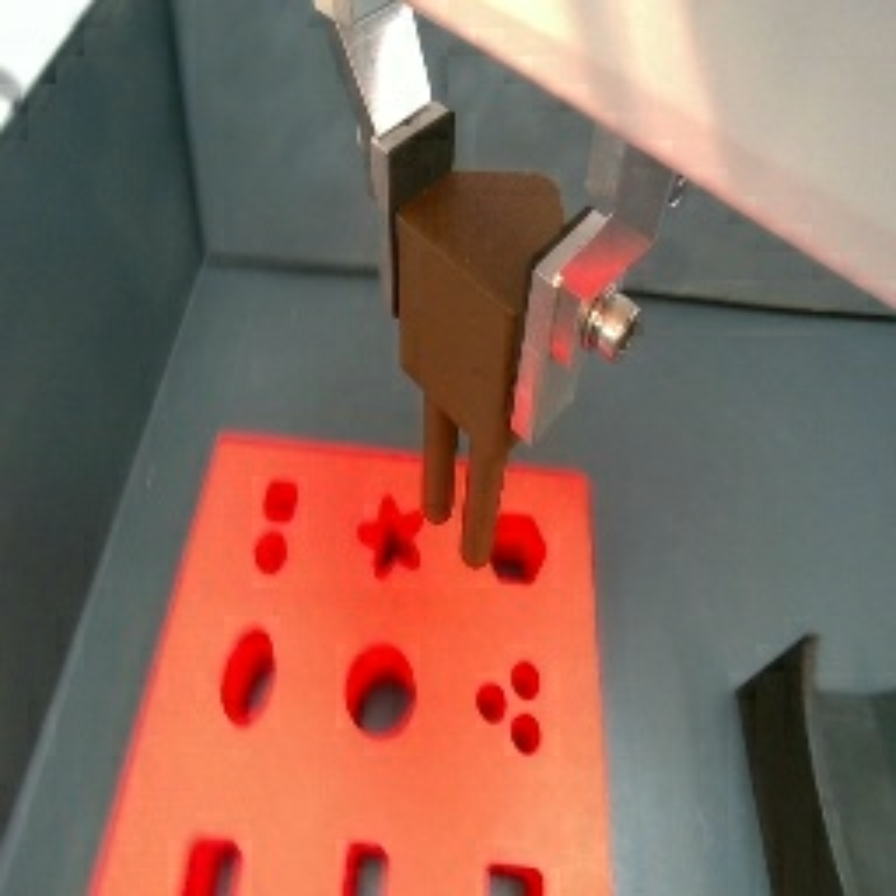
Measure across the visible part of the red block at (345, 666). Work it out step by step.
Physical size: about 22.8 cm
Edge pixels: (155, 666), (596, 666)
Size in pixels = 596 - 155 = 441 px
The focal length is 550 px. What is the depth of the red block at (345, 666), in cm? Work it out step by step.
Distance from the camera = focal length * physical size / size in pixels = 550 * 22.8 / 441 = 28.4 cm
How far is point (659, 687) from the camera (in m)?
0.329
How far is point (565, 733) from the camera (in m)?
0.271
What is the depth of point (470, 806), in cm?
25.6
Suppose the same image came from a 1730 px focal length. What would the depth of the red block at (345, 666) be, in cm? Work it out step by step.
Distance from the camera = focal length * physical size / size in pixels = 1730 * 22.8 / 441 = 89.4 cm
